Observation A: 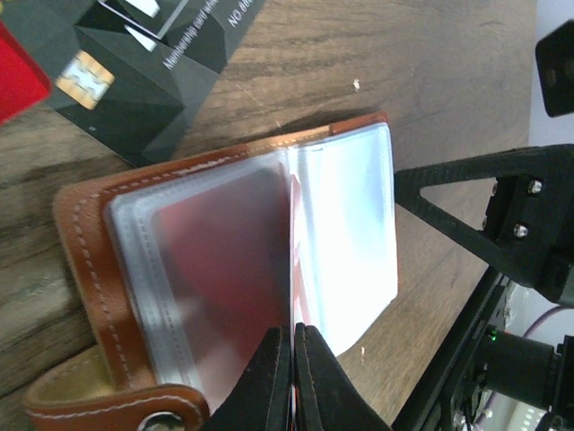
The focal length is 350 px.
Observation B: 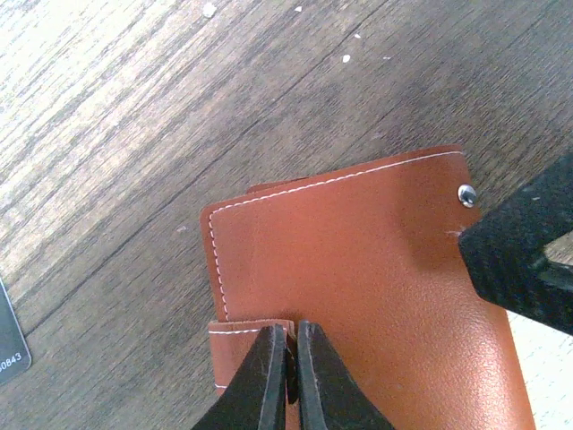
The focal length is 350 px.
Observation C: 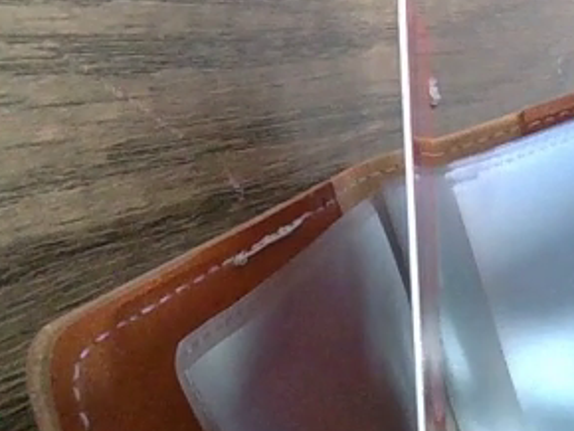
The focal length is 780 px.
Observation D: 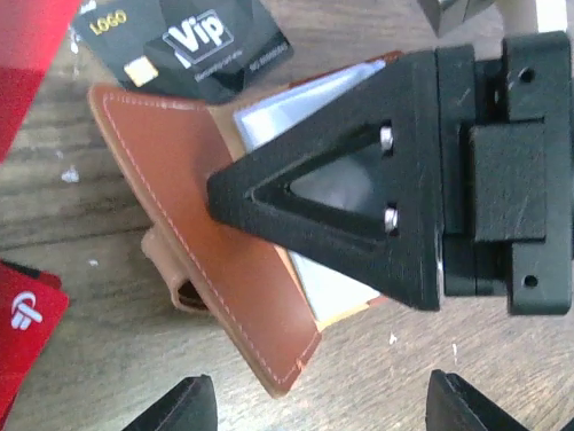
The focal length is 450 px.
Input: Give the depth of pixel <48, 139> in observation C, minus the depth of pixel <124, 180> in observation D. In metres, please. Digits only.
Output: -0.069
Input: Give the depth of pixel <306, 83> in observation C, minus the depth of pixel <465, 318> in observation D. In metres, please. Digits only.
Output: -0.120
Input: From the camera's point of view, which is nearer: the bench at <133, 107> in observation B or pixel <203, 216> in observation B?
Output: pixel <203, 216> in observation B
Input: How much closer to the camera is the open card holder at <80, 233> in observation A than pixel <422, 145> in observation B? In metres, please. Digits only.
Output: 0.032
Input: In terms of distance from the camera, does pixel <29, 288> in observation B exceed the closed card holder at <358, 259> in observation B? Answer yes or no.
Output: yes
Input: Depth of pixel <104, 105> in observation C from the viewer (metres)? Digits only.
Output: 0.103
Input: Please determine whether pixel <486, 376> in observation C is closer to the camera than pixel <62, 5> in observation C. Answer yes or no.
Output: no
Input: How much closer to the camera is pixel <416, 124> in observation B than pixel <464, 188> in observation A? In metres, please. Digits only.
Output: 0.188
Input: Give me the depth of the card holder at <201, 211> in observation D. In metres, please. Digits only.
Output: 0.145
